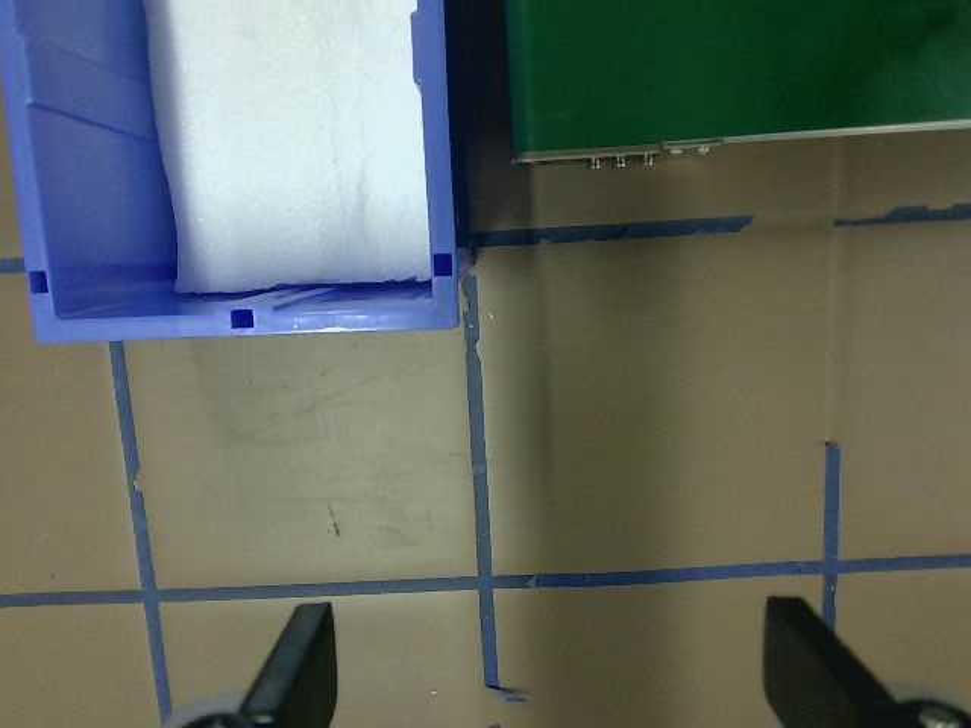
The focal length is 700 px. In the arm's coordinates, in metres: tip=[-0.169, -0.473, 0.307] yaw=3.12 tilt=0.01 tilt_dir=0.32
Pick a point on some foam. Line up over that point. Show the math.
Foam: at (289, 99)
Spot straight below the gripper: (517, 396)
Offset right in the picture ≈ -0.133 m
Offset up in the picture ≈ 0.187 m
Picture right, in the arm's axes = (cos(yaw), sin(yaw)) = (cos(3.12), sin(3.12)) = (-1.000, 0.022)
Picture up, in the arm's axes = (-sin(yaw), cos(yaw)) = (-0.022, -1.000)
Move = offset right · picture right + offset up · picture up = -0.133 · (-1.000, 0.022) + 0.187 · (-0.022, -1.000) = (0.129, -0.190) m
New position = tip + move = (-0.169, -0.473) + (0.129, -0.190) = (-0.040, -0.663) m
Distance to move = √(0.129² + (-0.190)²) = 0.230 m
Lined up to begin with (within 0.02 m)? 0.230 ≥ 0.02, so no
